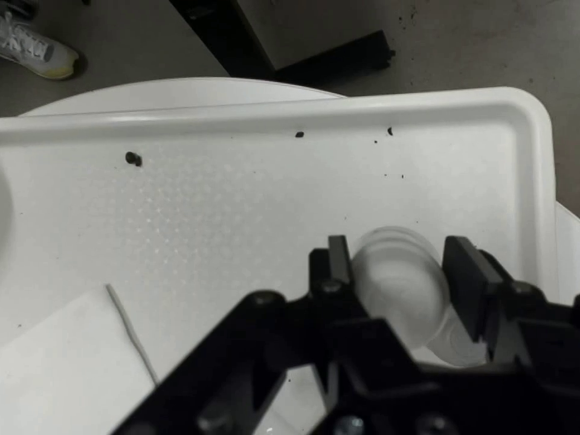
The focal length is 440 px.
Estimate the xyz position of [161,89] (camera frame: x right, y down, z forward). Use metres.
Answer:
(-0.109, -0.109, 0.383)

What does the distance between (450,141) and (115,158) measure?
0.271 meters

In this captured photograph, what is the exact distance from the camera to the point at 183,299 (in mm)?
358

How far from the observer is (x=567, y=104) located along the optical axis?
100.9 centimetres

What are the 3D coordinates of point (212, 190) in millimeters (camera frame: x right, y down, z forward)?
(-62, -22, 360)

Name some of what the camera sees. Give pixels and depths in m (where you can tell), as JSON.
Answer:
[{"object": "cup", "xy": [458, 347]}, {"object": "white salt cellar", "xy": [401, 290], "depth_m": 0.150}]

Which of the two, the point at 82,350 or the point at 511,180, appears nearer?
the point at 511,180

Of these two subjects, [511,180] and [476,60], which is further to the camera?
[476,60]

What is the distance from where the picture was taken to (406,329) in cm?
15.2

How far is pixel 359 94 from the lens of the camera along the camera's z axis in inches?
43.86

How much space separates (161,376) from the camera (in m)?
0.357

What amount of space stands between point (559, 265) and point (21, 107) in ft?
4.722

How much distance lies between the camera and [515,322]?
10.2cm

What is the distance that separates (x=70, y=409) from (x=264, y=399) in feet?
1.031

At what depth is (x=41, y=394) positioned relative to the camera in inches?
14.42

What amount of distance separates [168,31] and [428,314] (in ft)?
4.152

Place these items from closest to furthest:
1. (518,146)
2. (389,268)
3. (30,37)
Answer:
(389,268), (518,146), (30,37)

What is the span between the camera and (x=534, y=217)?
291 mm
